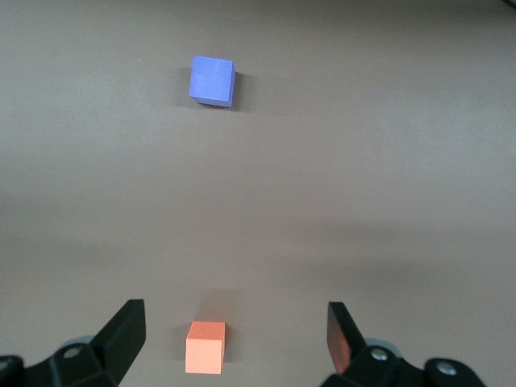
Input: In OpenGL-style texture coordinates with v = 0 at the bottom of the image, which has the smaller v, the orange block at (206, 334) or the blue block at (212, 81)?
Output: the orange block
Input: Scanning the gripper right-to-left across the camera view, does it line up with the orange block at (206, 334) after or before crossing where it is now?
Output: after
